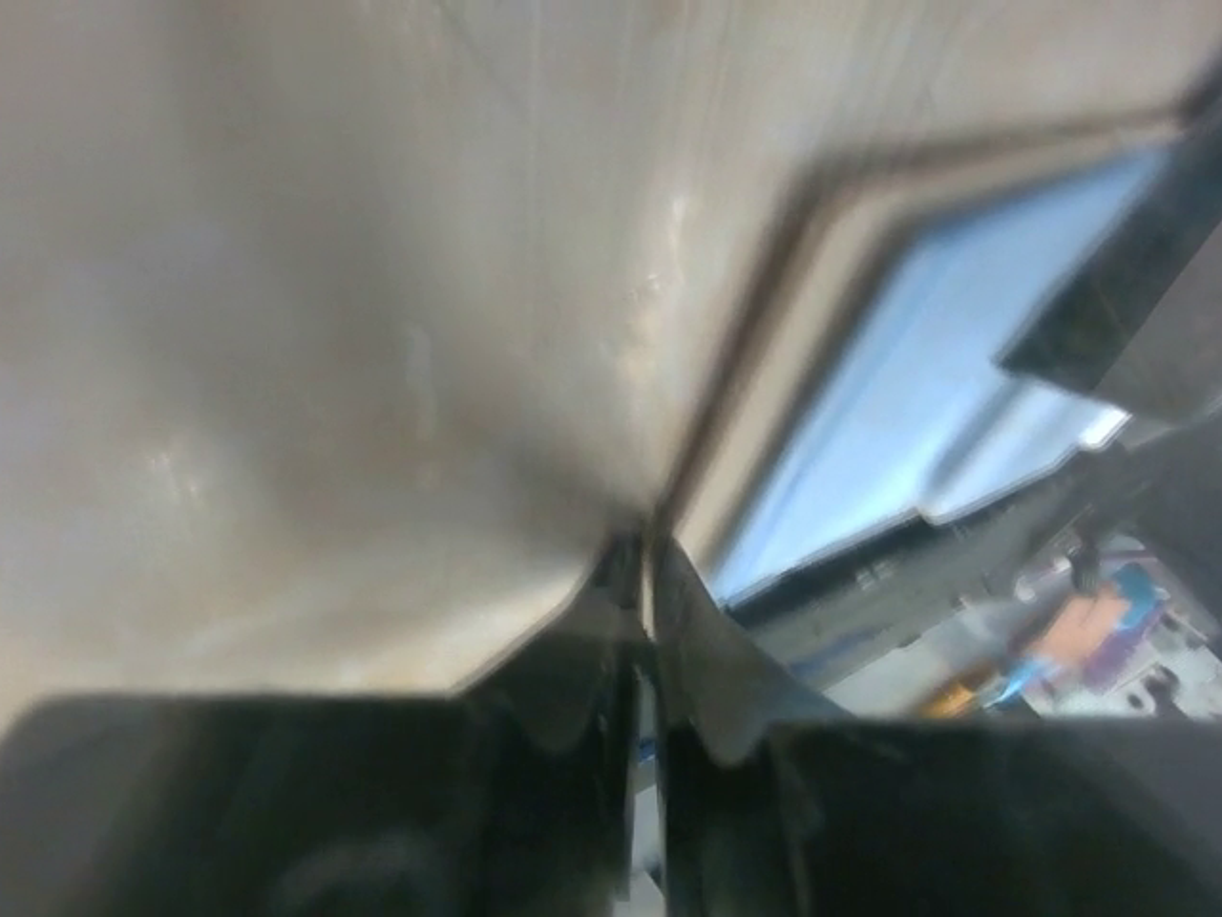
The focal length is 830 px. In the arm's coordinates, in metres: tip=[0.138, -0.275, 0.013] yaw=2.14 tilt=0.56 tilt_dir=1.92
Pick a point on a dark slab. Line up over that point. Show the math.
Dark slab: pixel (1156, 251)
Spot straight below the gripper: (632, 551)
Error right in the image: about 0.105 m
Error up in the image: about 0.032 m
Image right, in the arm's axes = (cos(yaw), sin(yaw)) = (cos(2.14), sin(2.14)) = (-0.539, 0.842)
Image up, in the arm's axes = (-sin(yaw), cos(yaw)) = (-0.842, -0.539)
Move = error right * image right + error up * image up = 0.105 * (-0.539, 0.842) + 0.032 * (-0.842, -0.539) = (-0.084, 0.071) m
Target = tip + move = (0.138, -0.275) + (-0.084, 0.071) = (0.054, -0.204) m
Distance to move = sqrt((-0.084)^2 + 0.071^2) = 0.110 m
Lined up before moving (within 0.02 m)? 0.110 >= 0.02, so no
